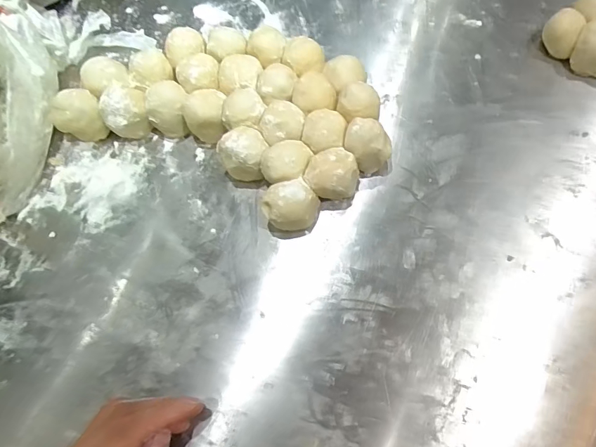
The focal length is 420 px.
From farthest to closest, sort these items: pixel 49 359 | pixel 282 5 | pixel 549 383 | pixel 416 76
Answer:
pixel 282 5
pixel 416 76
pixel 49 359
pixel 549 383

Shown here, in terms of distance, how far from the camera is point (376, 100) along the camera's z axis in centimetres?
39.5

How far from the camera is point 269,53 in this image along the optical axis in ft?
1.384

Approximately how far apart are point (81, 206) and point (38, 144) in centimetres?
7.0

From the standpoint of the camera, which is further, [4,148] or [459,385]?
[4,148]

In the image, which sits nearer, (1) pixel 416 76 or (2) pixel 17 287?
(2) pixel 17 287

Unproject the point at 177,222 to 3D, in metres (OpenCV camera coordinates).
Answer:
(-0.112, -0.001, 0.409)

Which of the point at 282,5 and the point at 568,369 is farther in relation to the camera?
the point at 282,5

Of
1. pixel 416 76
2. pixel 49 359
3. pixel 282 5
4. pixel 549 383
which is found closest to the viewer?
pixel 549 383

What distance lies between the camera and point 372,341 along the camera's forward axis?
0.355 meters

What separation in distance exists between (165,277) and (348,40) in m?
0.319

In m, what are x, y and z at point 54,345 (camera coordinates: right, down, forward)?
(-0.210, 0.106, 0.386)

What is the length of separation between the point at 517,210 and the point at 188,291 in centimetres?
31.5

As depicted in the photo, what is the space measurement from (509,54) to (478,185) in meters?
0.164

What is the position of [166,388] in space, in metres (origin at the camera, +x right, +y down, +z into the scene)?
(-0.107, 0.135, 0.357)

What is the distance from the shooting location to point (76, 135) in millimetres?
439

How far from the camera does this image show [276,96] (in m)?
0.406

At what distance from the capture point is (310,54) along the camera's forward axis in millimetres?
416

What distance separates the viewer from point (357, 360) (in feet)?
1.152

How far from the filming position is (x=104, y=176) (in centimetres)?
43.5

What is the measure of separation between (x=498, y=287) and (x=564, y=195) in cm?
11.8

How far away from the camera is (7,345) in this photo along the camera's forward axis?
0.383m

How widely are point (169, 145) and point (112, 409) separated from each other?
247 millimetres
